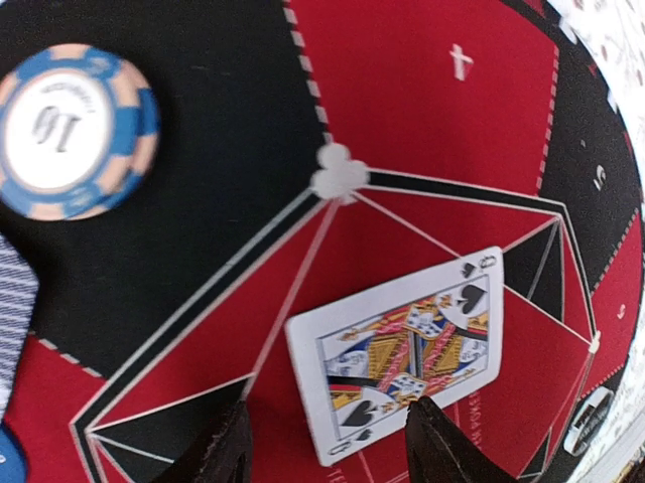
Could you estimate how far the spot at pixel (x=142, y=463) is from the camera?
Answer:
85 mm
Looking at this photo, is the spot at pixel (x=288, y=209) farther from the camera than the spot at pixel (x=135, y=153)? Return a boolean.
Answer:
true
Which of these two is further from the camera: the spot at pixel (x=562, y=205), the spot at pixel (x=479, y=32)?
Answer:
the spot at pixel (x=562, y=205)
